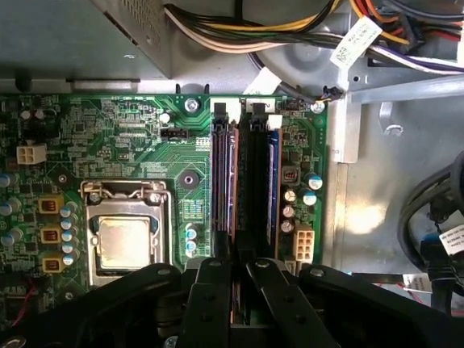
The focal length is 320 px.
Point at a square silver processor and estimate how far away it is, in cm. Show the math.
Location: (123, 235)
Edge pixels: (124, 215), (124, 270)
Span in the image = 270 − 215 = 55 px
Real span ≈ 3.4 cm
Distance = focal length × real span ÷ span in the image = 320 × 3.4 ÷ 55 = 19.8 cm
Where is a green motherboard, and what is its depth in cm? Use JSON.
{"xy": [79, 190], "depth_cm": 18.9}
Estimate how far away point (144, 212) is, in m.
0.19
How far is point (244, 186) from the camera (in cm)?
16.6
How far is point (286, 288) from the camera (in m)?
0.10
